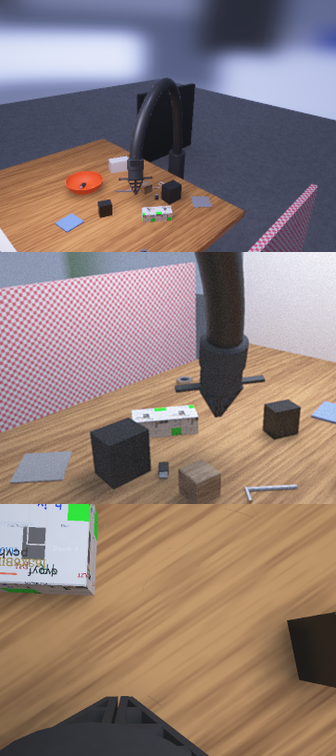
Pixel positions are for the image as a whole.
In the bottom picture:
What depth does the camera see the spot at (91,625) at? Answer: It's about 7.8 inches away.
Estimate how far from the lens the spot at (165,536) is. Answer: The camera is 8.0 inches from the spot at (165,536).
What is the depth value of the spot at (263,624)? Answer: The camera is 8.1 inches from the spot at (263,624).
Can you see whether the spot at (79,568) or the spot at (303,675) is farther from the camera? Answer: My answer is the spot at (303,675).
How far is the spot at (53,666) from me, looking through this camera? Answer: Roughly 7.7 inches.
